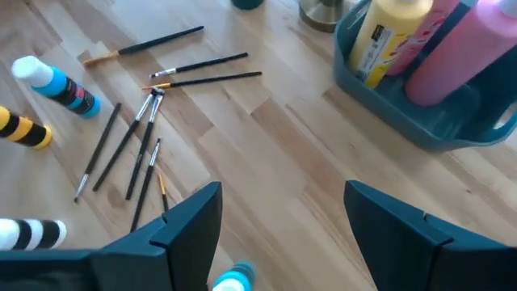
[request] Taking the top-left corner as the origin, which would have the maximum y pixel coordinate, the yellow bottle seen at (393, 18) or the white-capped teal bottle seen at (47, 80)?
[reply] the white-capped teal bottle
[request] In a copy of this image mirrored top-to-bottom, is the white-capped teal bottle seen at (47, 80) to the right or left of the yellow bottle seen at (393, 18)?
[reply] left
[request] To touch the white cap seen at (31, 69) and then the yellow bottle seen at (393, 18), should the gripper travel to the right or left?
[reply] right
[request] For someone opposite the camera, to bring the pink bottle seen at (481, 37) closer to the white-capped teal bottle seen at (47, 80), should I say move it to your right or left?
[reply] right
